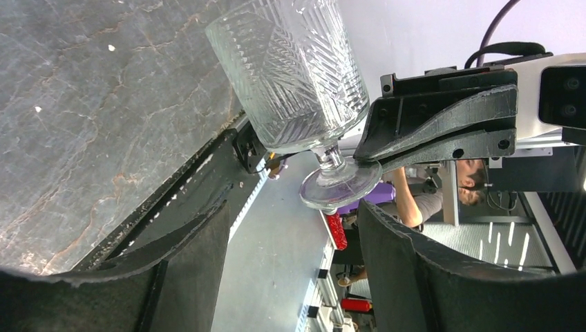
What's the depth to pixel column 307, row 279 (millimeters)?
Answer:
752 mm
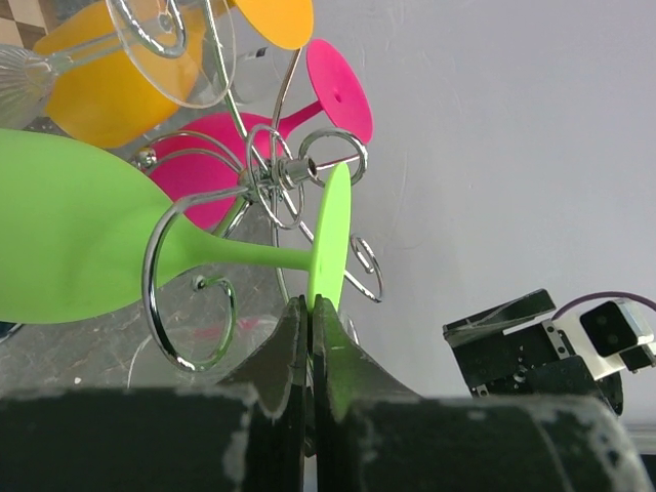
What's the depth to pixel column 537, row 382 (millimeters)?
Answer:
392 mm
